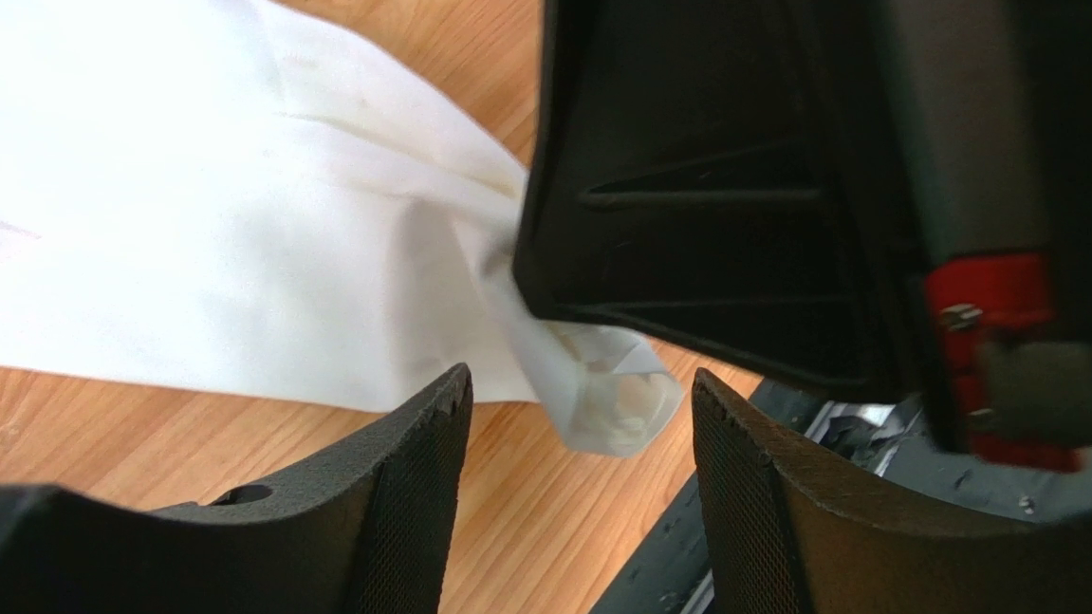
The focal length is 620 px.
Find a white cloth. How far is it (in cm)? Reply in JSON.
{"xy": [244, 201], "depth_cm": 16.1}
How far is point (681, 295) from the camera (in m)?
0.095
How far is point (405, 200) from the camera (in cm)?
17.0
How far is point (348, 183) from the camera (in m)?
0.167
